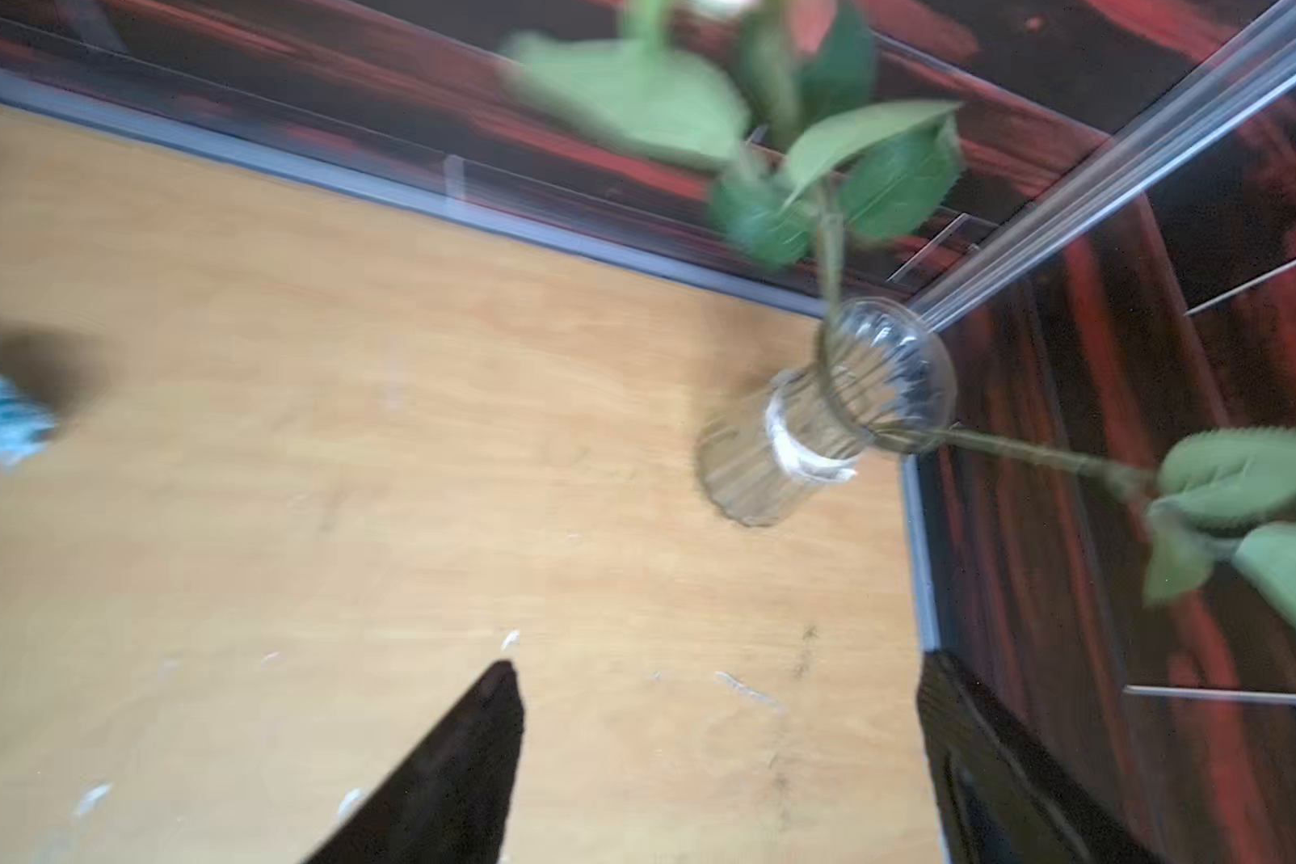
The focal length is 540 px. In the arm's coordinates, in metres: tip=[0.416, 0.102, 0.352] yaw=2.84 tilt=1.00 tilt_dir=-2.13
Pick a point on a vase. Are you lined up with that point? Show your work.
Vase: pixel (784, 445)
Where the gripper would land, going straight down: (530, 681)
Error right in the picture ≈ 0.135 m
Error up in the picture ≈ 0.135 m
Picture right, in the arm's axes = (cos(yaw), sin(yaw)) = (cos(2.84), sin(2.84)) = (-0.955, 0.297)
Picture up, in the arm's axes = (-sin(yaw), cos(yaw)) = (-0.297, -0.955)
Move = error right × picture right + error up × picture up = 0.135 × (-0.955, 0.297) + 0.135 × (-0.297, -0.955) = (-0.169, -0.089) m
Target = tip + move = (0.416, 0.102) + (-0.169, -0.089) = (0.247, 0.013) m
Distance to move = √((-0.169)² + (-0.089)²) = 0.191 m
Lined up (within 0.02 m)? 0.191 ≥ 0.02, so no
